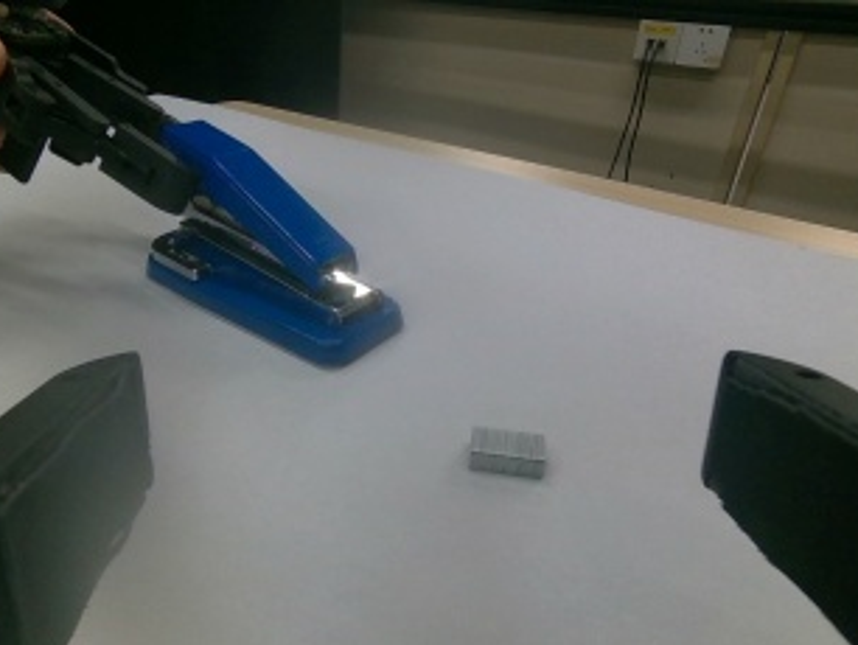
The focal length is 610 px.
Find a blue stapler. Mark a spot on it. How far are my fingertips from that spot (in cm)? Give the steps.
Where the fingertips would meet: pixel (420, 371), depth ≈ 11.2 cm
Blue stapler: pixel (256, 259), depth ≈ 26.9 cm
Ahead = object depth - fingertip depth = 26.9 - 11.2 = 15.7 cm
Right of the fingertips ≈ -6.0 cm
Down from the fingertips ≈ -4.0 cm
Straight-line distance = sqrt(ahead^2 + right^2 + down^2) = sqrt(15.7^2 + (-6.0)^2 + (-4.0)^2) = 17.3 cm
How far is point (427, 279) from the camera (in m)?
0.30
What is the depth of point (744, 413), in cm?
8.1
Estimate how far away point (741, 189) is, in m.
1.31
